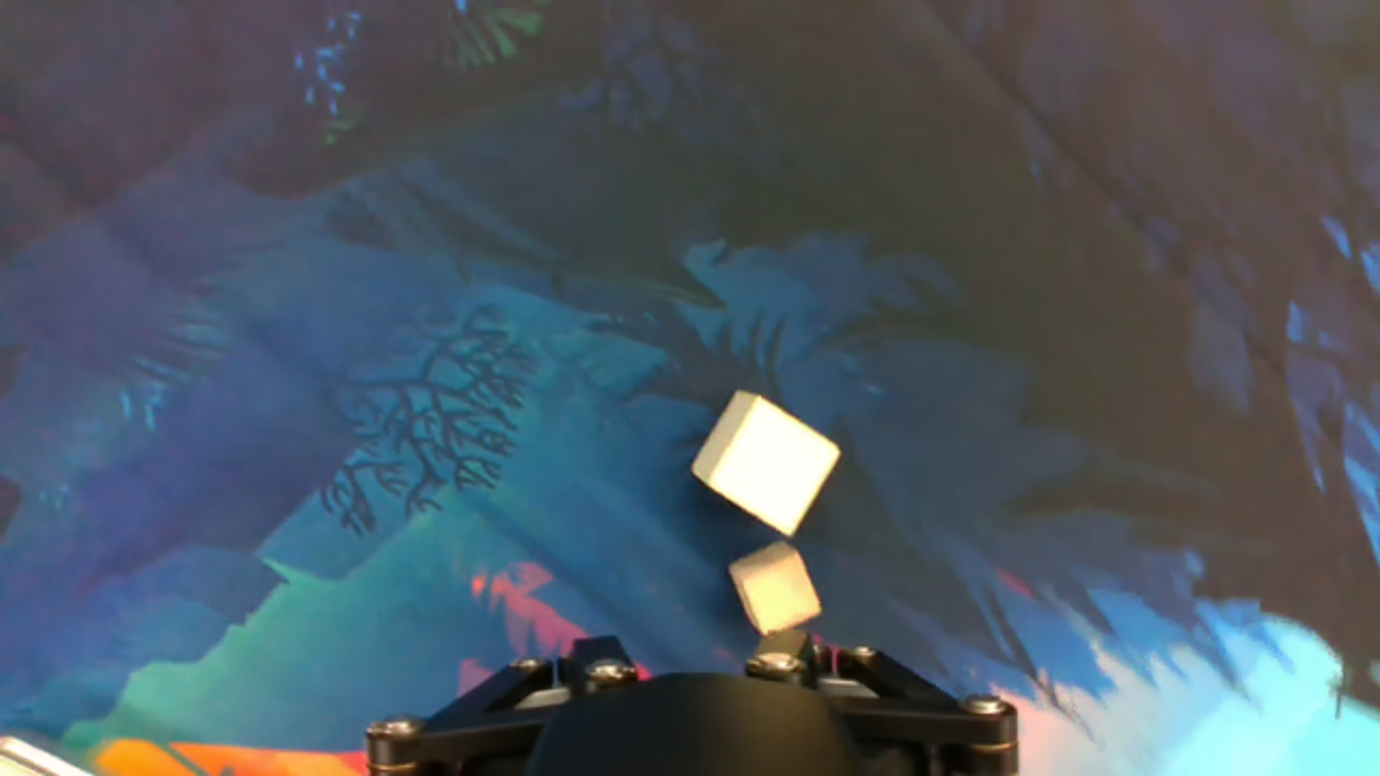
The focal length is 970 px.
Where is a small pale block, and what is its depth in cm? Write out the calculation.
Pixel: (764, 462)
Edges: (715, 430), (818, 493)
Span in pixels = √((818 - 715)² + (493 - 430)²) = 121 px
Actual span ≈ 3.8 cm
Depth = focal length · actual span / span in pixels = 970 · 3.8 / 121 = 30.5 cm
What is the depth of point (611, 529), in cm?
31.4
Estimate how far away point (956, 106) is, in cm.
32.7
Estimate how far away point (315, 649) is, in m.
0.30
